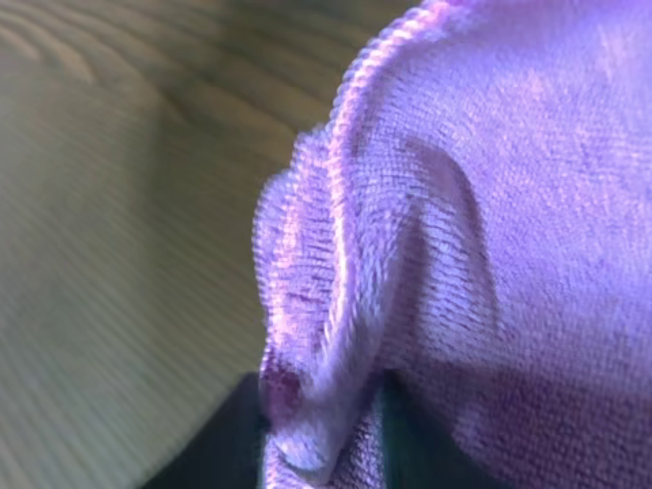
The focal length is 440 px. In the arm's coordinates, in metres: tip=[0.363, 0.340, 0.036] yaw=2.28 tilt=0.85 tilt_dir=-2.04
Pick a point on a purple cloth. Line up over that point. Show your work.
Purple cloth: pixel (504, 243)
Where the gripper would land: (371, 402)
Error right in the image: about 0.043 m
Error up in the image: about 0.042 m
Image right, in the arm's axes = (cos(yaw), sin(yaw)) = (cos(2.28), sin(2.28)) = (-0.651, 0.759)
Image up, in the arm's axes = (-sin(yaw), cos(yaw)) = (-0.759, -0.651)
Move = error right * image right + error up * image up = 0.043 * (-0.651, 0.759) + 0.042 * (-0.759, -0.651) = (-0.060, 0.005) m
Target = tip + move = (0.363, 0.340) + (-0.060, 0.005) = (0.303, 0.345) m
Distance to move = sqrt((-0.060)^2 + 0.005^2) = 0.060 m
Already lined up (within 0.02 m)? 0.060 >= 0.02, so no
